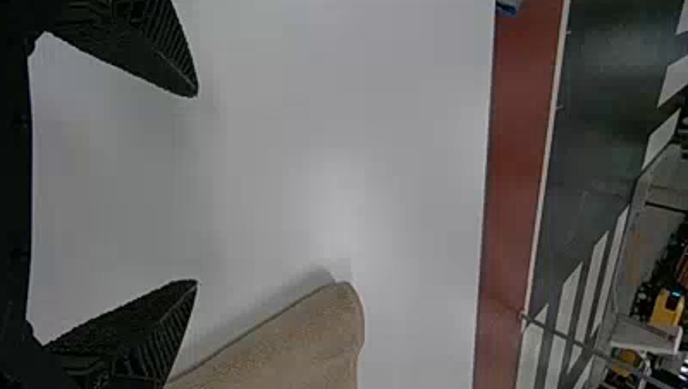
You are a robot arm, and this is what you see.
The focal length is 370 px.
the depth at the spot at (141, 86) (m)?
0.210 metres.
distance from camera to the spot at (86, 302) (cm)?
22.1 centimetres.
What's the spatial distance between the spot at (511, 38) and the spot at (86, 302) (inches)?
91.8 inches.
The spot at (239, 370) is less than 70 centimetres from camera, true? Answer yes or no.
Yes.
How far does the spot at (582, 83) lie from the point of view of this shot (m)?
2.904 metres.
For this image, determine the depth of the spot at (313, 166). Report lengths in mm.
308 millimetres.
